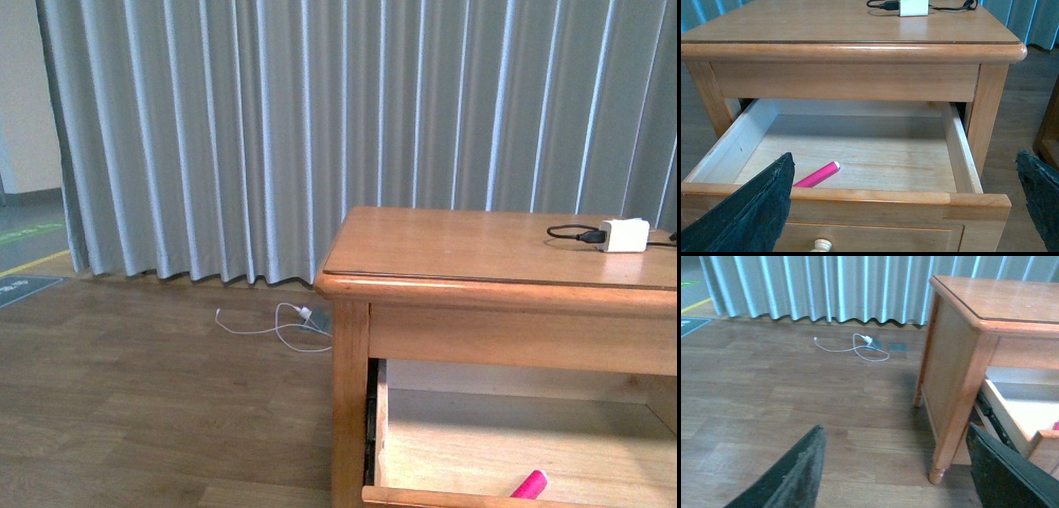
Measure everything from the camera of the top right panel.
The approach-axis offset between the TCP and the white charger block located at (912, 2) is 38 cm.
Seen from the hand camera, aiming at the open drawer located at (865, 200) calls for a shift down.
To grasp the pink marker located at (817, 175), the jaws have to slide left.
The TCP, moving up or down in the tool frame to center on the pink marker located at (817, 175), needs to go 24 cm down.
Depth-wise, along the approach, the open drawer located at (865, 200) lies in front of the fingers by 9 cm.
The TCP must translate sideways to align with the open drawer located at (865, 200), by 2 cm to the left.
